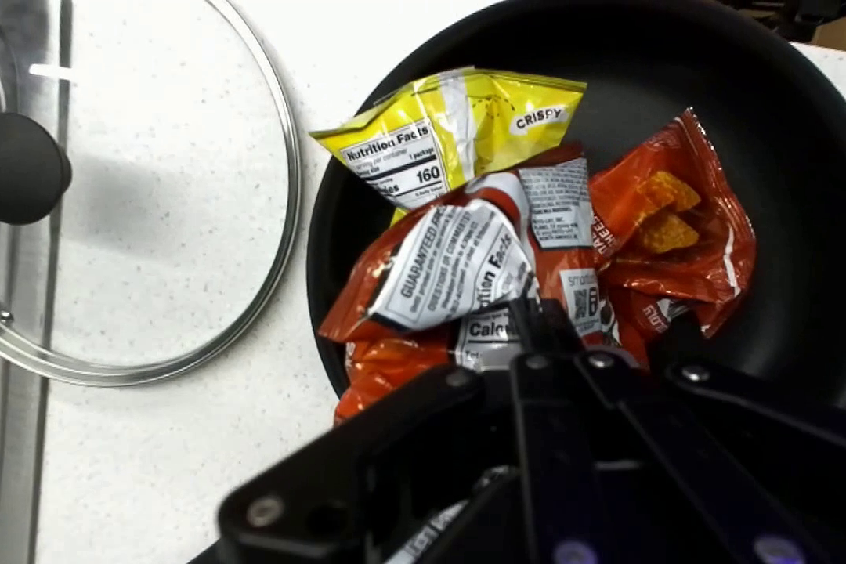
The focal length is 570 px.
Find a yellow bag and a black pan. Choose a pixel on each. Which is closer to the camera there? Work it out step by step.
Yellow bag: at (471, 120), depth: about 25.6 cm
Black pan: at (666, 56), depth: about 29.5 cm
Comparison: 25.6 < 29.5
Closer: yellow bag
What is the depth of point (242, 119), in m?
0.352
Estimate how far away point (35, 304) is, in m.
0.393
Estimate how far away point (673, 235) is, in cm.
28.4
